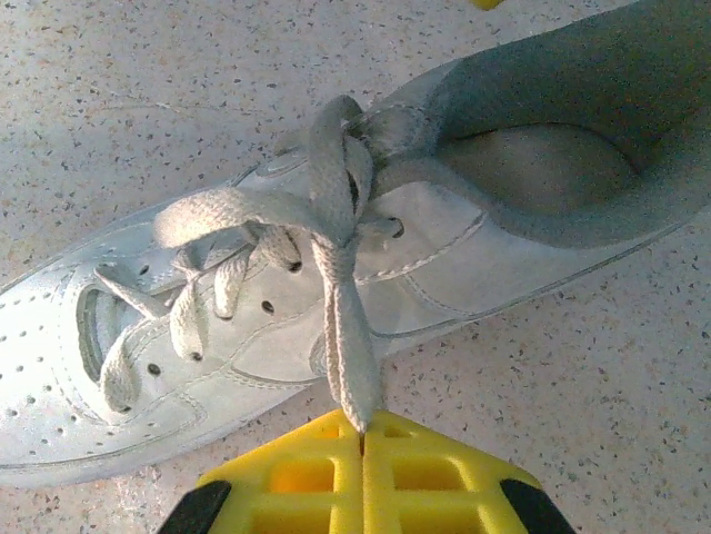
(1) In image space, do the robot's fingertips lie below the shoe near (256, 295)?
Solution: Yes
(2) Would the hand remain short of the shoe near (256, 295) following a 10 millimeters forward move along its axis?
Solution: Yes
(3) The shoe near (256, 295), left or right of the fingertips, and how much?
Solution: 2.8 centimeters to the left
